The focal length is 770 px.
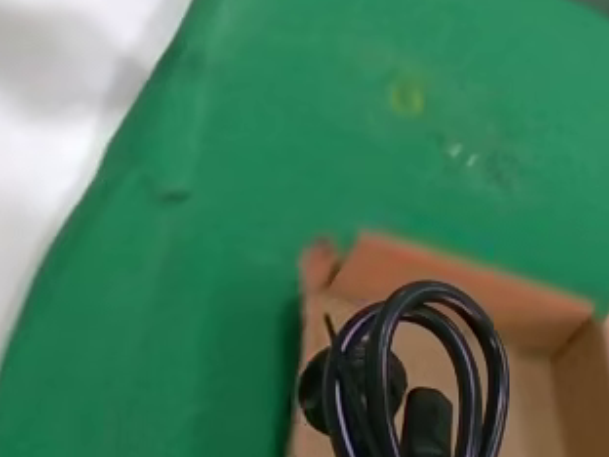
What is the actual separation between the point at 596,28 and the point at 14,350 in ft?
2.48

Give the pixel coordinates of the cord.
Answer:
[416, 416]

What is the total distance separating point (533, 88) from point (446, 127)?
5.93 inches

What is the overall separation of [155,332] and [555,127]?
460mm

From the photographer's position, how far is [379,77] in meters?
0.65

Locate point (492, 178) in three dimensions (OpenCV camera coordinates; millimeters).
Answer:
(156, -41, 627)

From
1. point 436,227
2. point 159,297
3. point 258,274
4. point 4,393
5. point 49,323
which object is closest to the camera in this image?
point 4,393

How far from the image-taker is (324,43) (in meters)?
0.65

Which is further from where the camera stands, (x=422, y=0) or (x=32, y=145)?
(x=422, y=0)

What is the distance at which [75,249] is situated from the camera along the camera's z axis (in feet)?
1.41

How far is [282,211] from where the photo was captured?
514 millimetres

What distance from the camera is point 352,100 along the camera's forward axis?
62.0 centimetres

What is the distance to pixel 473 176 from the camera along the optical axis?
619 millimetres

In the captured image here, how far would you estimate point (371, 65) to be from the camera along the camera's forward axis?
0.66 m

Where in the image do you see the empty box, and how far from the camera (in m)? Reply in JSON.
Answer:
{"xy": [563, 416], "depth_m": 0.484}

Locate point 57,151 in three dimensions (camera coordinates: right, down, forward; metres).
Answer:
(-0.148, -0.045, 0.482)

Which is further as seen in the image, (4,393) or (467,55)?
(467,55)

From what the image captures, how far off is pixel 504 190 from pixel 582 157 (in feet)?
0.42

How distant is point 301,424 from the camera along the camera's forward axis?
371 mm
